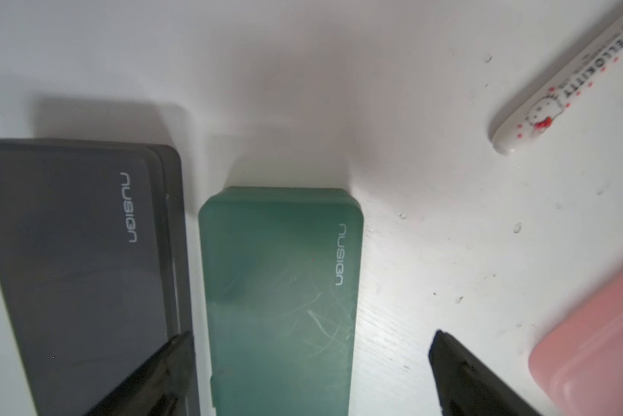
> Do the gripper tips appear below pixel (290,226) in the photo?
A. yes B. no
A
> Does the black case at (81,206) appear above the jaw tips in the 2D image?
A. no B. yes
B
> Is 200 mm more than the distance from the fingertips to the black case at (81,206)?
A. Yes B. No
A
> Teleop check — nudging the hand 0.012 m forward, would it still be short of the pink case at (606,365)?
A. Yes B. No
A
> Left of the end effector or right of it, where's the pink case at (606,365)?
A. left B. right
B
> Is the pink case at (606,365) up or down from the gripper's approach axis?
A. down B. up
A
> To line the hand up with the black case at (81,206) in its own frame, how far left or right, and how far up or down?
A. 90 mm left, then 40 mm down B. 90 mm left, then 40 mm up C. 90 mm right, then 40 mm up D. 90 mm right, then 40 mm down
B
